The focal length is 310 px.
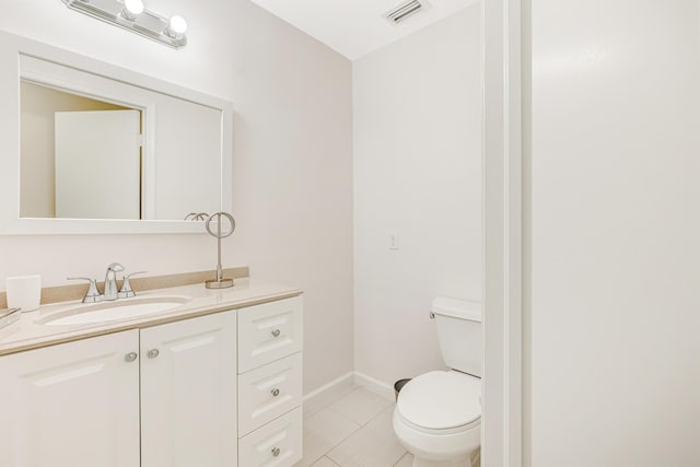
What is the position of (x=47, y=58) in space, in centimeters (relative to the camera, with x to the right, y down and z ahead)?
(-108, -62, 112)

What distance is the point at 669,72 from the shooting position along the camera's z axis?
0.36 metres

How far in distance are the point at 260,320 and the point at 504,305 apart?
0.96 m

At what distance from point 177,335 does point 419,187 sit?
153 cm

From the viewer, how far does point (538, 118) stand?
0.52m

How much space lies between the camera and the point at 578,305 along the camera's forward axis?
0.46m

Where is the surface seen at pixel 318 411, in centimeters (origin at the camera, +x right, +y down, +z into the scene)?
(-20, 113, 198)

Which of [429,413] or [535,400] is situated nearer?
[535,400]

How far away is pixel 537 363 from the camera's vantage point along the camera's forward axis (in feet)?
1.73

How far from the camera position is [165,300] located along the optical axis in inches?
50.6

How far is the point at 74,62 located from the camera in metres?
1.17

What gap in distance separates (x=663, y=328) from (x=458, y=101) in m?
1.71

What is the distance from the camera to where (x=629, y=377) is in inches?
15.7

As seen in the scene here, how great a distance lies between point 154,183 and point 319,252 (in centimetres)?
103

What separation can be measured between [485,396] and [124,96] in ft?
5.38

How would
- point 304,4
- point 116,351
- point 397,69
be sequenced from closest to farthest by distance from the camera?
point 116,351 < point 304,4 < point 397,69

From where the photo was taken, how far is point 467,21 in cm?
176

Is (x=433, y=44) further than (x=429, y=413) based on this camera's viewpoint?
Yes

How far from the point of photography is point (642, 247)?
0.39 meters

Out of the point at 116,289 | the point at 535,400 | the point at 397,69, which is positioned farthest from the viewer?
the point at 397,69

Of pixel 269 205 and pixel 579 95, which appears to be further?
pixel 269 205

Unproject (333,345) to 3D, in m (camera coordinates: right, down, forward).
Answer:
(-0.12, 0.78, 2.18)

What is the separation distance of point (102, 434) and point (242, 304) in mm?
513
